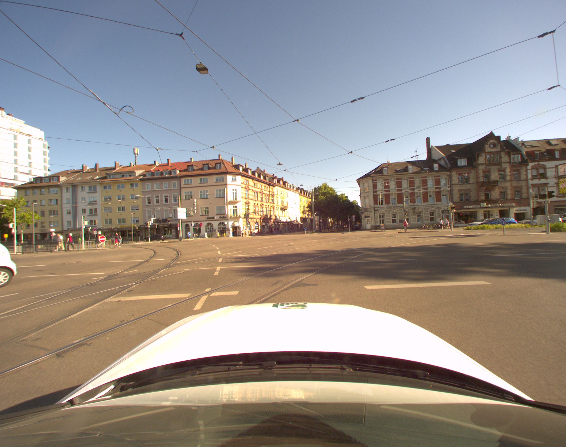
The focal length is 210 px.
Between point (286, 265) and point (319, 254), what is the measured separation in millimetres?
3007

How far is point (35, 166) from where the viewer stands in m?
76.7

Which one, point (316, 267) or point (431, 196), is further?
point (431, 196)

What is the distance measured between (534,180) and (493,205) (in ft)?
33.5

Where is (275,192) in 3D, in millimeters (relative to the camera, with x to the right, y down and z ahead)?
(-3512, -9088, 66418)

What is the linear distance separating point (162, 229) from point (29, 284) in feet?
157

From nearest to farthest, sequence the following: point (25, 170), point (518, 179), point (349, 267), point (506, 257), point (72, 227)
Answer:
1. point (349, 267)
2. point (506, 257)
3. point (518, 179)
4. point (72, 227)
5. point (25, 170)

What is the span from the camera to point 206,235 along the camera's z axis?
47.0 m

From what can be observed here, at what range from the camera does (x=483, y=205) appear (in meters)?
40.1

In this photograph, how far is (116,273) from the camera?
8.05 m

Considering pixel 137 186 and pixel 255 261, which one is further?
pixel 137 186

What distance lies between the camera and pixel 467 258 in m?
8.05

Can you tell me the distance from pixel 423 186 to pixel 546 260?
41784 millimetres

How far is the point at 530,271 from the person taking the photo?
230 inches

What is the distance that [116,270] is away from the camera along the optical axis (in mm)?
8527

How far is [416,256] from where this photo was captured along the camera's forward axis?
28.9 feet

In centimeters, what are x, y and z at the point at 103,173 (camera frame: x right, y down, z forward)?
(-4705, -1227, 5438)

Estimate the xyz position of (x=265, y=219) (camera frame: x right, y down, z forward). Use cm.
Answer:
(-594, -70, 5959)

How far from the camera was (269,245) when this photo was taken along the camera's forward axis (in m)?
16.7

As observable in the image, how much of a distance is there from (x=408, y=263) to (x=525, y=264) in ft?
10.5

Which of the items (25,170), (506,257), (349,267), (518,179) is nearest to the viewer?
(349,267)

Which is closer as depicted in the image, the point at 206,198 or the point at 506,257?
the point at 506,257

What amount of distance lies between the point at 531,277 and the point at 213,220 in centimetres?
4836
